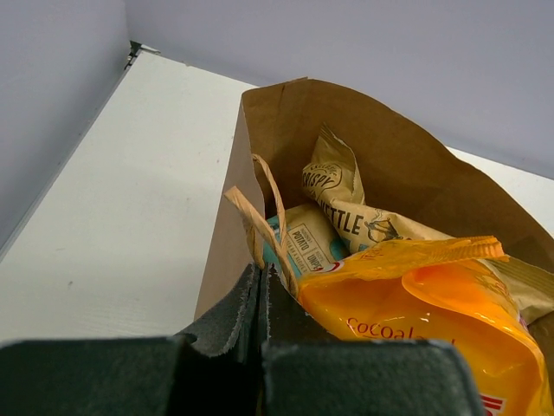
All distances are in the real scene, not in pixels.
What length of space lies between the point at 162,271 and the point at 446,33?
23.83 inches

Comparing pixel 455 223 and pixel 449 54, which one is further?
pixel 449 54

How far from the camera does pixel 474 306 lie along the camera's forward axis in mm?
132

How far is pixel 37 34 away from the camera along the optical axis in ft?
1.35

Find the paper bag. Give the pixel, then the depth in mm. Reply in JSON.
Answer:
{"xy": [363, 130], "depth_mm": 234}

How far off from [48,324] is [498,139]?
2.892 feet

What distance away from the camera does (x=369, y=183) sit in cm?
25.8

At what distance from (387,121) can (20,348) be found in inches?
8.84

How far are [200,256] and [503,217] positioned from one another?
356 millimetres

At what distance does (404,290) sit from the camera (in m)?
0.14

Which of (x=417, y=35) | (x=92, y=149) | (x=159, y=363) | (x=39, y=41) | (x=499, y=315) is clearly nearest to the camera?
(x=159, y=363)

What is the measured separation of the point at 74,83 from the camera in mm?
511

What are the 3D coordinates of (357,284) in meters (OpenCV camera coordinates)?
(0.032, 0.032, 0.144)

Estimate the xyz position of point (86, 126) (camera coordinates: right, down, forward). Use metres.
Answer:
(-0.330, -0.143, 0.564)

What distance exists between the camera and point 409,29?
0.59 metres

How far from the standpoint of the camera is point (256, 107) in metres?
0.21

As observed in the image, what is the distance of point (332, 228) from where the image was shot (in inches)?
8.92

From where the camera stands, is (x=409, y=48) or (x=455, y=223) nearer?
(x=455, y=223)
